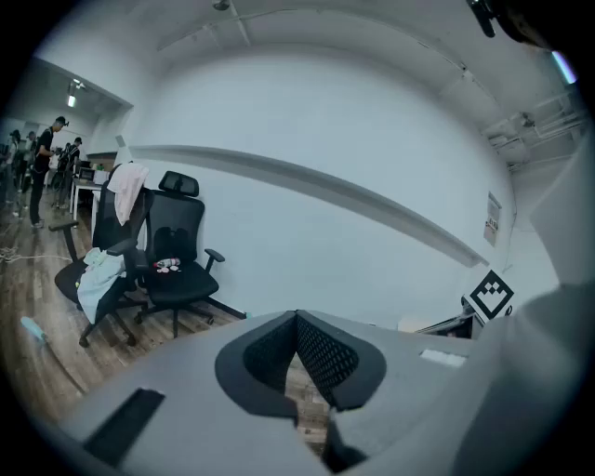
The black office chair located at (177,250) and point (412,174): which of them is farther from the lens? Tell me briefly.

The black office chair located at (177,250) is farther.

Which sits closer to the camera, point (191,331) or point (203,165), in this frame? Tell me briefly.

Point (191,331) is the nearer one.

dist the black office chair located at (177,250) to point (412,174)? (Unit: cm) Tell me briefly.

It's about 199.1 cm.

If you measured straight from point (191,331) to point (414,280) with a ruler, what would you get? (Unit: cm) Tell me briefly.

Looks like 201.3 cm.

please estimate depth for point (277,274)
(Unit: cm) Tell me briefly.

It's about 118.1 cm away.

Quick check: how far is point (244,178) from point (213,157)? (Unit: cm) Tell me briefly.

It's about 43.7 cm.

how far apart point (277,274) and point (203,165)
(Unit: cm) Tell me briefly.

Just about 127.2 cm.

